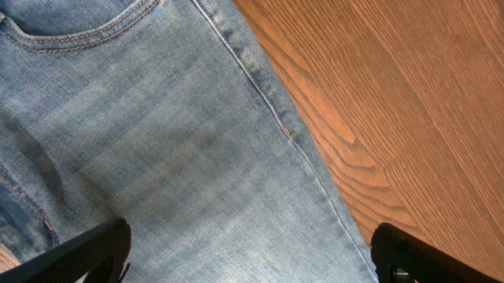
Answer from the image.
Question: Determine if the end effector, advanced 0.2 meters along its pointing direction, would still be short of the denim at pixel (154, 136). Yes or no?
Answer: No

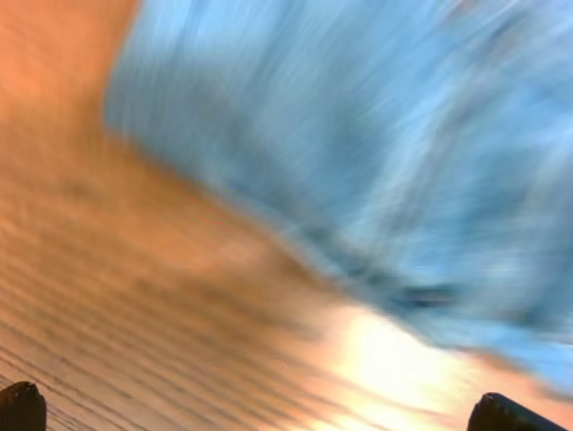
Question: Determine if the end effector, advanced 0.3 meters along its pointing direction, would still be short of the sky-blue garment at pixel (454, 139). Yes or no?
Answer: No

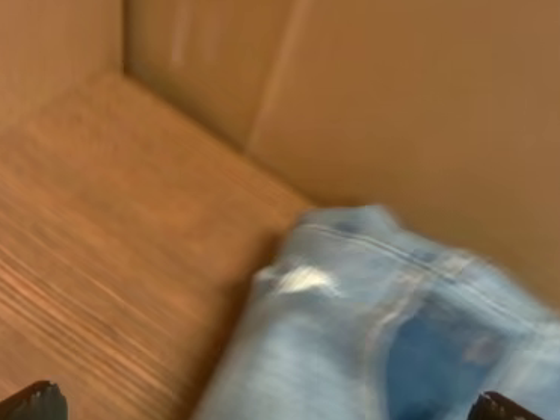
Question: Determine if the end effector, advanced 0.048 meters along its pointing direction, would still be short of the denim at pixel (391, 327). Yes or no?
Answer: Yes

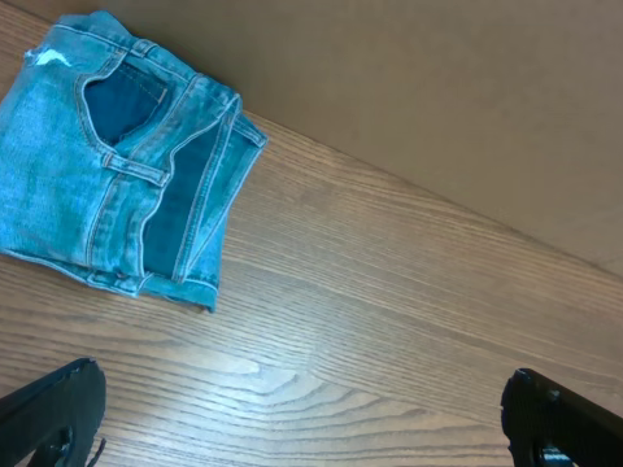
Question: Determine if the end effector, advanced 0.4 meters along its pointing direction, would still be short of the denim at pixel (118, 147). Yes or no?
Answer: No

